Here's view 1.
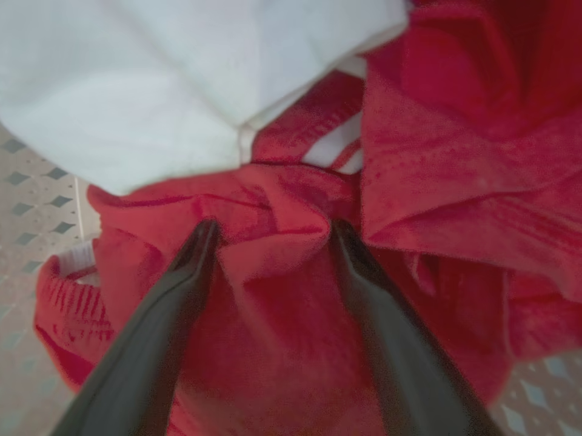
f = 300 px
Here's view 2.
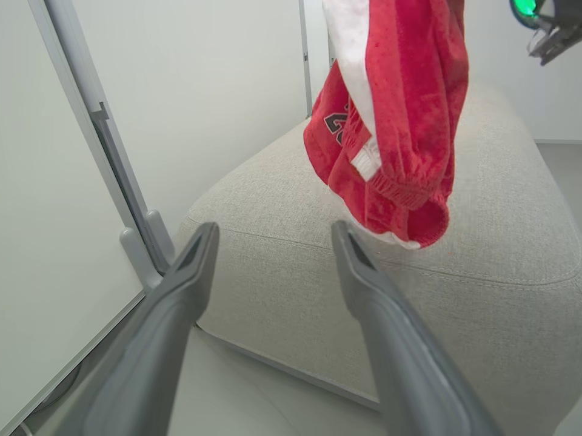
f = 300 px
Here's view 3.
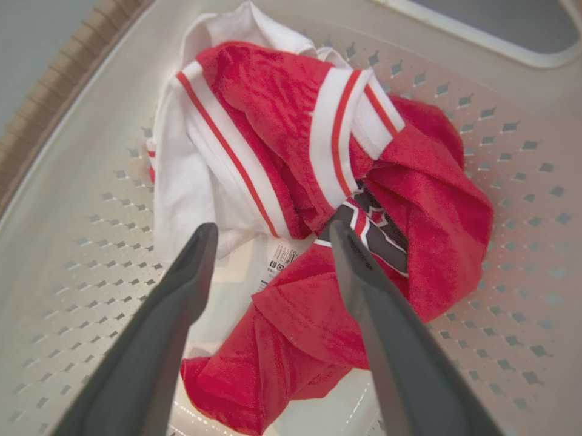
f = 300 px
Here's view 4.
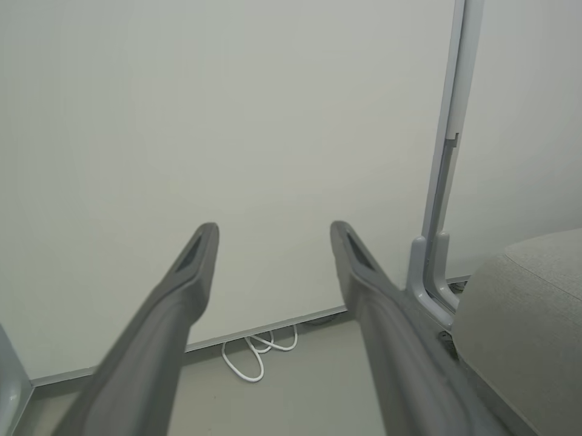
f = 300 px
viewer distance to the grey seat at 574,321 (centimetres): 39.6
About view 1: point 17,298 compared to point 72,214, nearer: point 17,298
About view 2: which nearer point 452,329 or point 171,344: point 171,344
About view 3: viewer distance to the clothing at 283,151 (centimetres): 15.3
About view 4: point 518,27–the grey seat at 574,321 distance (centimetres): 63.9
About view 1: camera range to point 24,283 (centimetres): 12.2
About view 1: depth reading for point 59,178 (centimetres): 13.4
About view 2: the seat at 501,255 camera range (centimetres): 29.4
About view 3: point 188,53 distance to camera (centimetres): 14.4
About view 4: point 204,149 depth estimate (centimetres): 53.2
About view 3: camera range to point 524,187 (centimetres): 15.2
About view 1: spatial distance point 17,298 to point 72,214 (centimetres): 4.4
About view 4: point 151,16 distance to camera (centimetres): 43.4
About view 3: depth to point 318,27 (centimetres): 14.6
